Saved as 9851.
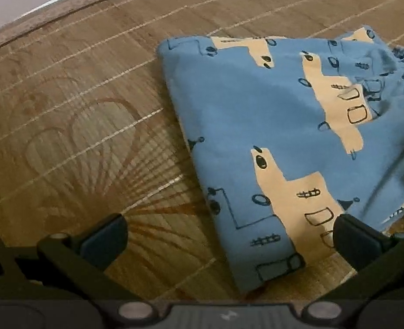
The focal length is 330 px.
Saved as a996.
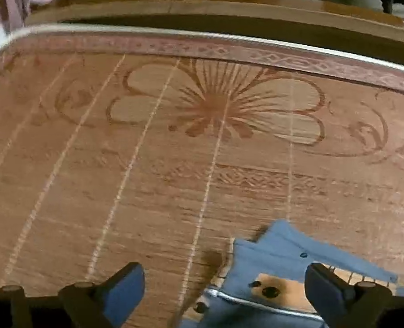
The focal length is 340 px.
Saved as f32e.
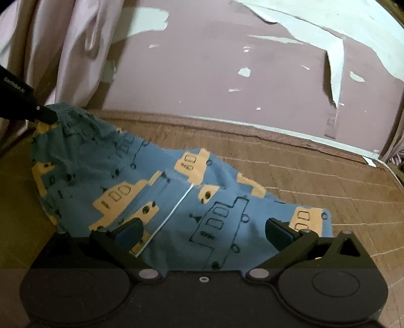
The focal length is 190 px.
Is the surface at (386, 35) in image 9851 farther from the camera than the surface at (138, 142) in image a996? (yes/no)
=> yes
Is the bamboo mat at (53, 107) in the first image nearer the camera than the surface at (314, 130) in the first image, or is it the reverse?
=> surface at (314, 130) in the first image
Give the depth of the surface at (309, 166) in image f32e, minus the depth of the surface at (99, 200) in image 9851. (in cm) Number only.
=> 14.3
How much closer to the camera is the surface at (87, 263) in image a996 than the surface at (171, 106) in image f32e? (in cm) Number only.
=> 25.2
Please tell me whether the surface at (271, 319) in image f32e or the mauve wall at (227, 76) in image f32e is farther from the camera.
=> mauve wall at (227, 76) in image f32e
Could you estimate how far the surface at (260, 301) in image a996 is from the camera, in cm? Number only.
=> 16.0
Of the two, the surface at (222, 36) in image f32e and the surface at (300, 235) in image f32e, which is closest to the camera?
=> surface at (300, 235) in image f32e
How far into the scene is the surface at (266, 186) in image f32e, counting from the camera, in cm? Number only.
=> 27.7
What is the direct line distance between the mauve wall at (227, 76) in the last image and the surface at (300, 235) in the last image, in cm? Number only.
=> 40.1
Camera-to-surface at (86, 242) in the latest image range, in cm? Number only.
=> 7.6
